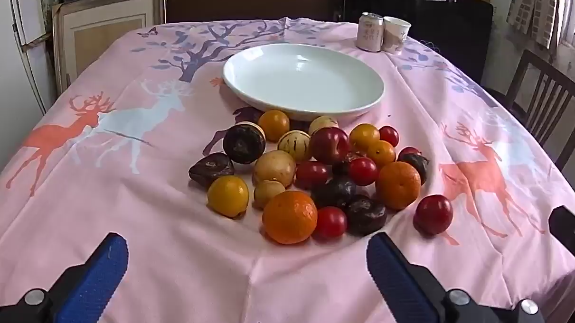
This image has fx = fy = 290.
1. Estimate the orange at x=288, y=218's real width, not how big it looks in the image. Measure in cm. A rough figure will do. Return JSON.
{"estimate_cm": 5}
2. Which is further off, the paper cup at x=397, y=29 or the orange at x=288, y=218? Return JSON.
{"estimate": "paper cup"}
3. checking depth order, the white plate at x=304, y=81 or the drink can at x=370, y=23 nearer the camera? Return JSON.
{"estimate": "white plate"}
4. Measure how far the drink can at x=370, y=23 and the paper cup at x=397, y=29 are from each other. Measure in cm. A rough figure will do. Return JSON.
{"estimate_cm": 7}
